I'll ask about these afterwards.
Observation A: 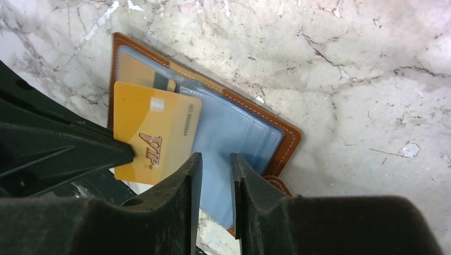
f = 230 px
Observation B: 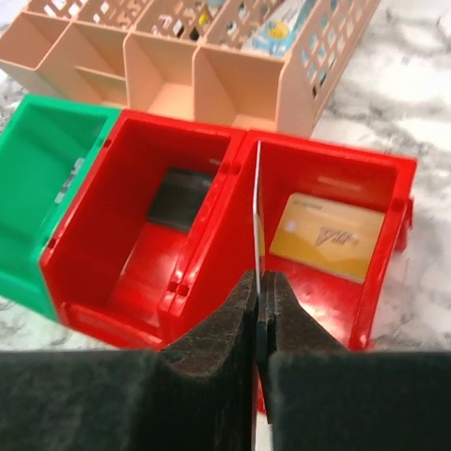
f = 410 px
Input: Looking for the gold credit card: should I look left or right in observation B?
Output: right
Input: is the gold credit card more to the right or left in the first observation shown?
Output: left
